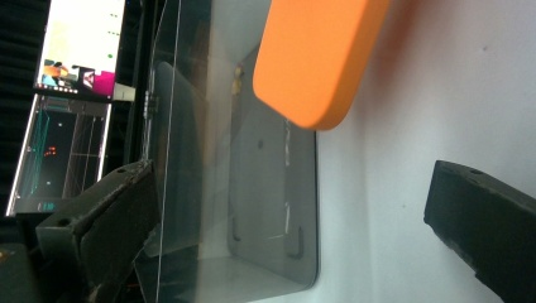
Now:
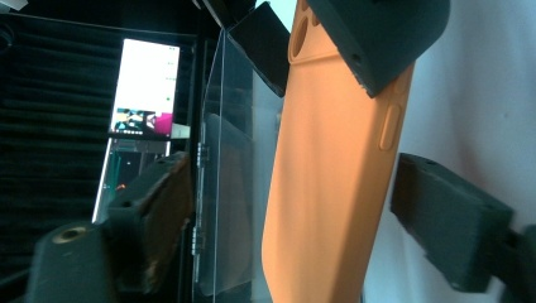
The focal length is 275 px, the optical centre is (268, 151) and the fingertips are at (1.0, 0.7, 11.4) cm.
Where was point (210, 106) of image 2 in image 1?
[161, 55]
